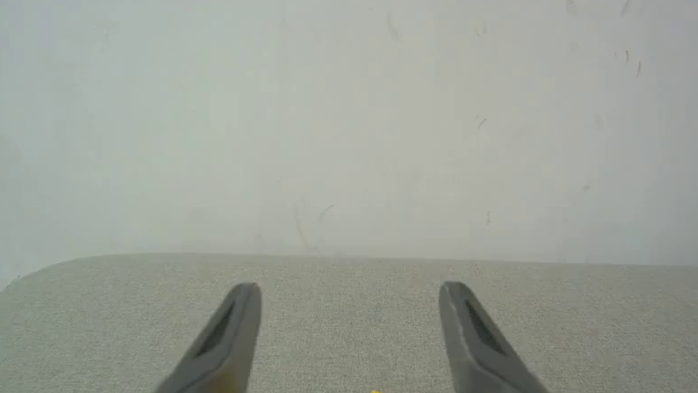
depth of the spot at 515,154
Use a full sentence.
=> The camera is separated from the spot at 515,154 by 572 millimeters.
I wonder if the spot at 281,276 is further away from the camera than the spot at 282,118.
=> no
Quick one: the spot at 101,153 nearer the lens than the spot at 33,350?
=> no
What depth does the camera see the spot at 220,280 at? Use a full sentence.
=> As far as I can tell, the spot at 220,280 is 436 millimeters from the camera.
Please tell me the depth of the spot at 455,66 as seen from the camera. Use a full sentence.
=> The distance between the lens and the spot at 455,66 is 529 millimeters.
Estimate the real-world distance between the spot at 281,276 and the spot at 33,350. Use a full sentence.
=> The spot at 281,276 and the spot at 33,350 sit about 206 millimeters from each other.
